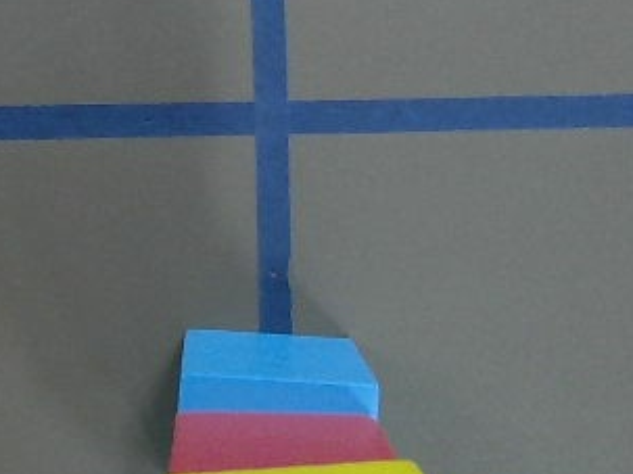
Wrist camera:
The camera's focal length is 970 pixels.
Operator: i need the depth for the surface at (74, 24)
I need it in mm.
Robot: 276 millimeters.
Operator: the camera and the surface at (145, 191) more than 200 millimeters apart? Reply YES or NO.
Robot: YES.
Operator: If I drew a straight line from the surface at (65, 59) to the surface at (161, 418), how long would it be? I need it in mm.
Robot: 111 millimeters.
Operator: What's the straight distance from the surface at (145, 191) over to the surface at (429, 21)? I need it in mm.
Robot: 99 millimeters.
Operator: The surface at (429, 21) — depth? I need it in mm.
Robot: 287 millimeters.
Operator: i need the depth for the surface at (180, 40)
I need it in mm.
Robot: 280 millimeters.
Operator: So how far away from us is the surface at (141, 63) in this picture? I need it in mm.
Robot: 280 millimeters.
Operator: How far is the surface at (161, 418) from where the picture was taken? I need it in mm.
Robot: 296 millimeters.
